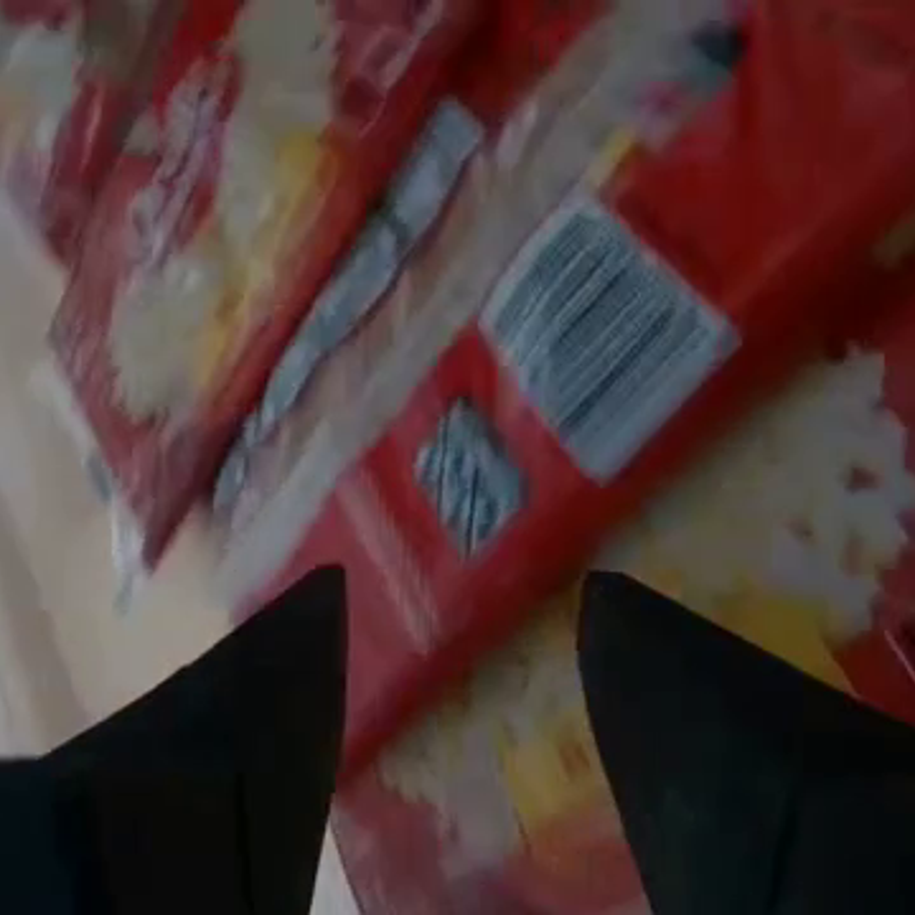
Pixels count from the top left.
Q1. What side-to-side motion aligns the claw with the popcorn bag near <240, 250>? Give it in mm.
A1. Roughly 50 mm to the left.

Q2. how much further does the gripper need to advance to be level with the popcorn bag near <240, 250>
Give it in mm.
A2. 112 mm or so.

Q3. From the hand camera, give the popcorn bag near <240, 250>'s vertical offset from the gripper centerline. Give it in mm.
A3. Nudge it 36 mm up.

